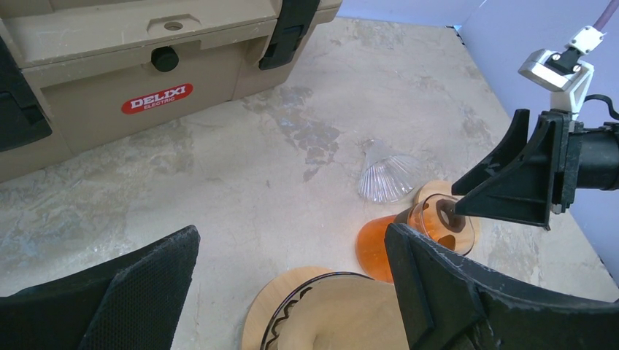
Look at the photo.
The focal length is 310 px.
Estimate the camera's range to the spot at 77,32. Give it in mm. 206 mm
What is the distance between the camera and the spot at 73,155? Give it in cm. 33.4 cm
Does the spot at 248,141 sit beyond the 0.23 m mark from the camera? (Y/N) Y
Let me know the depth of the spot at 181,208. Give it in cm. 36.0 cm
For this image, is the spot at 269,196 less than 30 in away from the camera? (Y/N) Y
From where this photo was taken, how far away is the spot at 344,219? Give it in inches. 17.3 in
